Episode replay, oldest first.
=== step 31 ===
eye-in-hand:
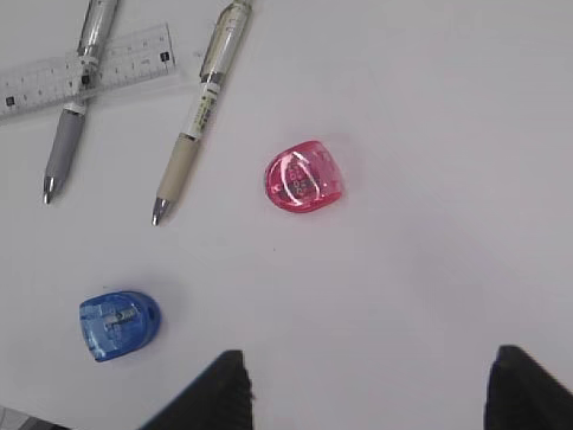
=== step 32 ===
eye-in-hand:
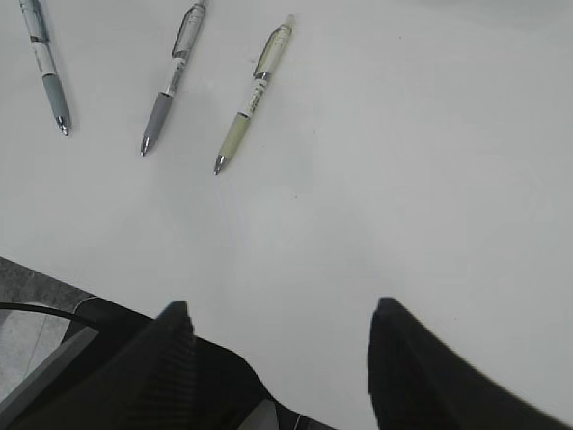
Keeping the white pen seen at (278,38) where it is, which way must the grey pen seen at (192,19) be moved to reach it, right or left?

right

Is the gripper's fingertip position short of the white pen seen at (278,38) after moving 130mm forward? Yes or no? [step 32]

yes

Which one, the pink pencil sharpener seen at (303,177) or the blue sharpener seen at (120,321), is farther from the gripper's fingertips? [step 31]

the blue sharpener

